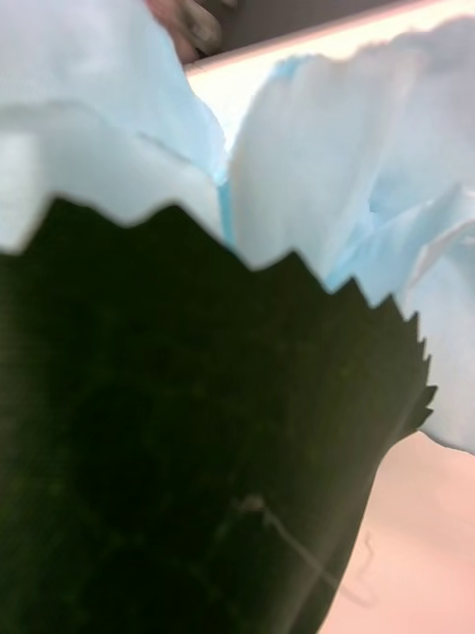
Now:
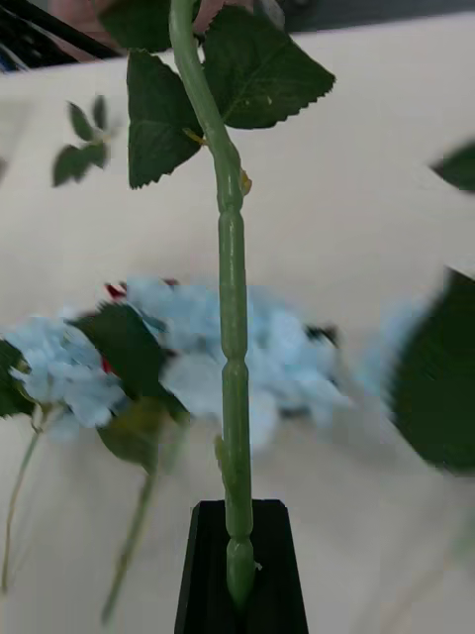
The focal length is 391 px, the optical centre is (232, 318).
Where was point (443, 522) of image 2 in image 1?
out of view
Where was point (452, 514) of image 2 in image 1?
out of view
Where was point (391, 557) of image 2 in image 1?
out of view
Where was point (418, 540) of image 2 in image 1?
out of view
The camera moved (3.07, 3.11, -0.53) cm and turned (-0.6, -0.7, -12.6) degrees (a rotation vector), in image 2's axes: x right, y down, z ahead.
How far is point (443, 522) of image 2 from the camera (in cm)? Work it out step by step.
Same point in image 1: out of view, so can't triangulate
Estimated depth ≈ 23.6 cm
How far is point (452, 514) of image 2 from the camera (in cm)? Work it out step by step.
Same point in image 1: out of view, so can't triangulate
Estimated depth ≈ 23.5 cm
